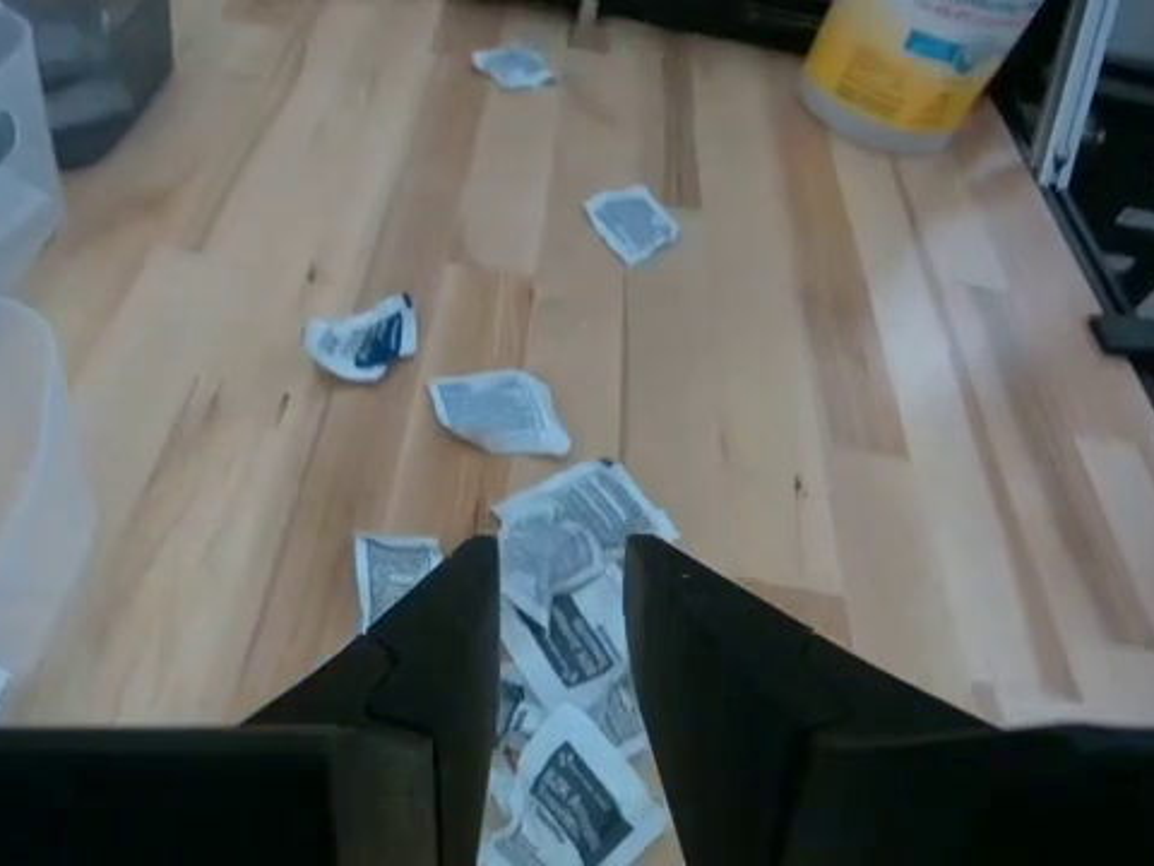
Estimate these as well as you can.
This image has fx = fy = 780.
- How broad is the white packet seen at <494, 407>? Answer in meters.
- around 0.049 m
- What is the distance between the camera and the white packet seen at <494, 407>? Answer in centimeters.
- around 31.9 cm
